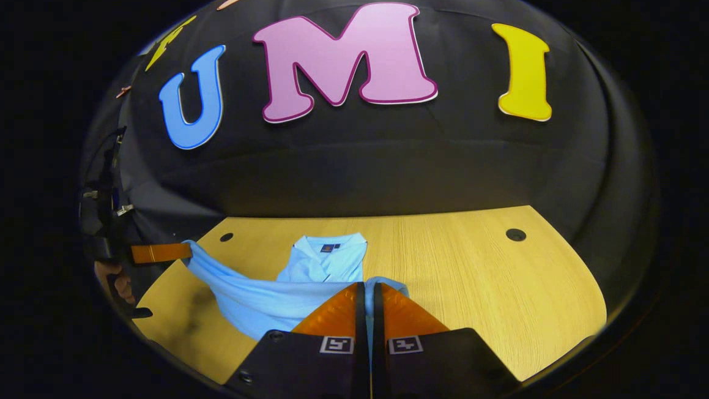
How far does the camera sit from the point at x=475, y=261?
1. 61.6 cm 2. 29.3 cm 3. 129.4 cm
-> 2
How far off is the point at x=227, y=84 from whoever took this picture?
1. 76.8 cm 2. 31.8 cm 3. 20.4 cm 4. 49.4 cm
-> 2
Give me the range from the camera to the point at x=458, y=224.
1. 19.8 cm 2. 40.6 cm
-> 2
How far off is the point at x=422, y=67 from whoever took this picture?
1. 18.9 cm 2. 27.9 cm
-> 2
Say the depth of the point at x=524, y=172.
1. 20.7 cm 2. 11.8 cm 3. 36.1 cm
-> 3
